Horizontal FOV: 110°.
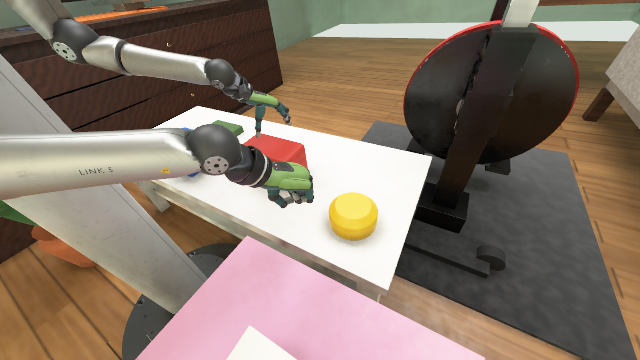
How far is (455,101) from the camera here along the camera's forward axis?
3.335ft

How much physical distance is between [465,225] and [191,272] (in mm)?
1187

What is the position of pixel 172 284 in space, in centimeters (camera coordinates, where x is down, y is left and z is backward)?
(31.7, 44.8, -68.8)

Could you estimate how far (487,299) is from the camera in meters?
0.85

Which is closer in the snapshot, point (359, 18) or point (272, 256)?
point (272, 256)

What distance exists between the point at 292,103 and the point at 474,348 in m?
2.27

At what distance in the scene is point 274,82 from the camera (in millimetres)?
2674

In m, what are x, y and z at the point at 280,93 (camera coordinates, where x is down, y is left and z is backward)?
(-1.000, 0.456, -2.617)

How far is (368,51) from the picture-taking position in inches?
143.32

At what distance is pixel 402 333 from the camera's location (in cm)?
42.5

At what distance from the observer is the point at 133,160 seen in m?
0.26

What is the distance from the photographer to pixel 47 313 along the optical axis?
3.177 feet

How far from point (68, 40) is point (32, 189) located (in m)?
0.49

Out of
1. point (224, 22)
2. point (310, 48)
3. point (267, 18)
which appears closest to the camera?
point (224, 22)

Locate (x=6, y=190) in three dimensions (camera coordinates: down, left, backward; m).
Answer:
(0.011, 0.319, -0.231)

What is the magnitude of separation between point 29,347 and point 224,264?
1.04m

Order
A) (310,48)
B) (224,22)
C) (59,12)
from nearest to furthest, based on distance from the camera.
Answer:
(59,12)
(224,22)
(310,48)

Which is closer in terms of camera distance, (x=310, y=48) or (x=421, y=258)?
(x=421, y=258)

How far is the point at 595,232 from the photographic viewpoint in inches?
40.53

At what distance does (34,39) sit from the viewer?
44.33 inches

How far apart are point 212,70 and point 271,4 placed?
4.17m

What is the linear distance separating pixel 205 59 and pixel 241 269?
53.8 centimetres

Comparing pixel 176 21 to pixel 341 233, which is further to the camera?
pixel 176 21
